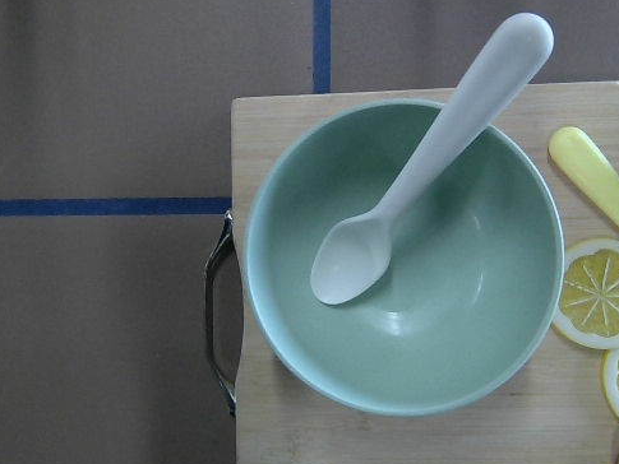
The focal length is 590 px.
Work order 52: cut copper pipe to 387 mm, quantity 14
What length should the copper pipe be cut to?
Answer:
The copper pipe should be cut to 387 mm.
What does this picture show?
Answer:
A white spoon rests in a pale green bowl on a light wooden board, with lemon slices and a yellow object at the right edge.
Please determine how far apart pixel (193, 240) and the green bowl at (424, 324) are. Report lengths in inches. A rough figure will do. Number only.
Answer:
6
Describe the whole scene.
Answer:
A pale green bowl with a white spoon in it sits on a light wooden board that has a metal handle on its left side. To the right are what look like lemon slices and part of a yellow object. The surface around the board is dark grey-brown with blue lines on it.
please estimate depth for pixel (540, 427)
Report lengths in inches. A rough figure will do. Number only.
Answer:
12
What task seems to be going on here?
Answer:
Possibly putting a spoon in a bowl
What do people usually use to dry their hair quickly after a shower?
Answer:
A hair dryer
